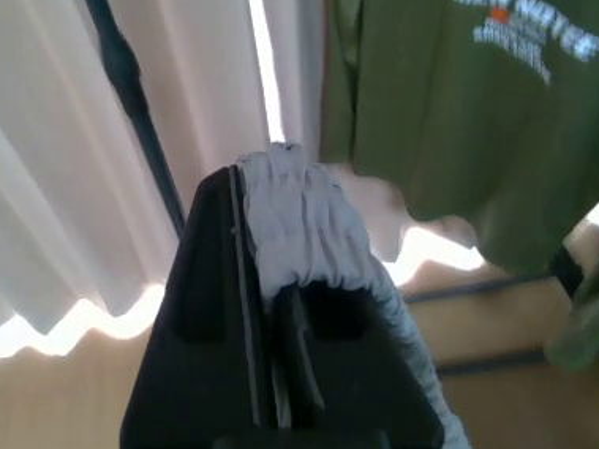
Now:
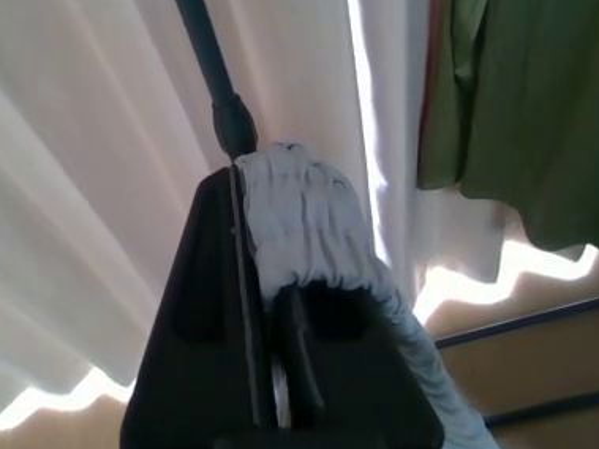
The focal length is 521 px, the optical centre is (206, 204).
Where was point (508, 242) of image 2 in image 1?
[413, 228]
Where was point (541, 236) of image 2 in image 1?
[416, 209]
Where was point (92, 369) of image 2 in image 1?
[14, 315]
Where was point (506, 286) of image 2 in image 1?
[408, 269]
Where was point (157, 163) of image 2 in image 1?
[78, 115]
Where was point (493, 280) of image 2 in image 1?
[394, 259]
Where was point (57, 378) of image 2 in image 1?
out of view
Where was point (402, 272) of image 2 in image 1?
hidden
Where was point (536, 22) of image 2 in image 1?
[399, 13]
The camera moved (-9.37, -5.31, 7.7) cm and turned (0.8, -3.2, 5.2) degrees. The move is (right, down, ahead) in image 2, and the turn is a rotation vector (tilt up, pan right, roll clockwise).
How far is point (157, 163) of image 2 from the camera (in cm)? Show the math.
Match in image 1: (78, 115)
Lens distortion: small
Corrected for the turn = (78, 115) rotated by (-0.8, 3.2, -5.2) degrees = (102, 134)
Parallax in x = 102 − 157 = -55 px
Pixels from centre = 102 − 206 = -104 px
Depth = (focal length × move right − pixels from centre × move ahead) / parallax = (521 × (-9.37) − (-104) × 7.7) / (-55) = (-4881.77 − (-800.8)) / (-55) = -4080.97 / (-55) = 74.2 cm
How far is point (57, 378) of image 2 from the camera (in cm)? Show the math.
Match in image 1: out of view, so can't triangulate
Depth ≈ 118.0 cm
